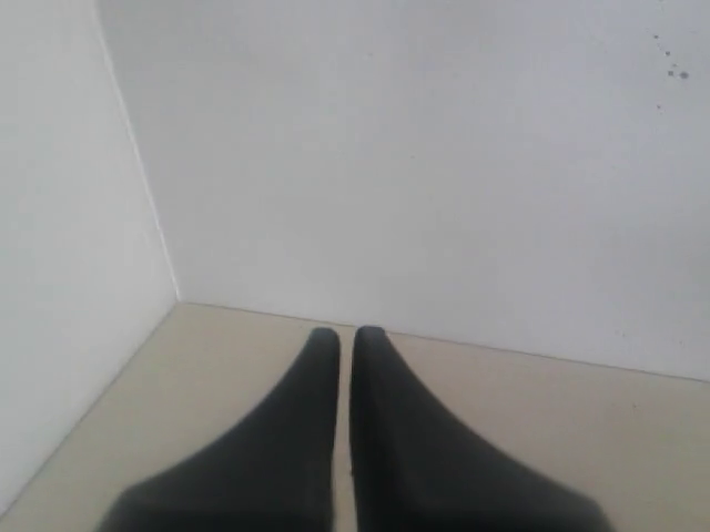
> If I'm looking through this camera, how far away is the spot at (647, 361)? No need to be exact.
Approximately 585 millimetres.
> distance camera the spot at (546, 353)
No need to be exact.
Approximately 618 millimetres.
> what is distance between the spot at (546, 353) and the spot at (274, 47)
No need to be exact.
Approximately 434 millimetres.
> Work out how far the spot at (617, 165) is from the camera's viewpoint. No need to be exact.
Approximately 465 millimetres.
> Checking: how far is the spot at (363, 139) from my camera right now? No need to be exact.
Approximately 517 millimetres.
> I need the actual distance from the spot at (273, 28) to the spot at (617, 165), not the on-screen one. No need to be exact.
Approximately 317 millimetres.
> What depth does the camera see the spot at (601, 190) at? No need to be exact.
Approximately 483 millimetres.
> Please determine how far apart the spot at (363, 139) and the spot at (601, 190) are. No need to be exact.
Approximately 218 millimetres.
